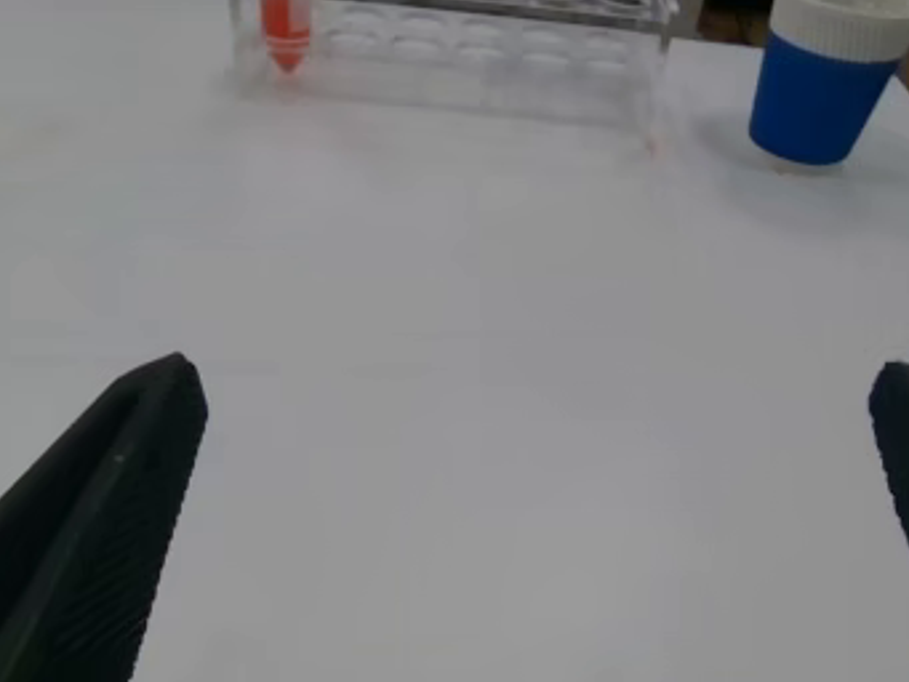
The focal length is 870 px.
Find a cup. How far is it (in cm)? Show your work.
Location: (843, 14)
Endpoints: (765, 55), (888, 78)
Span in the image = √((888 − 765)² + (78 − 55)²) = 125 px
True span ≈ 6.4 cm
Depth = focal length × true span / span in the image = 870 × 6.4 / 125 = 44.5 cm
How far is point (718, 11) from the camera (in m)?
2.951
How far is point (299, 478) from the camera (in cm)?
29.5
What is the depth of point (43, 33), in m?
0.535
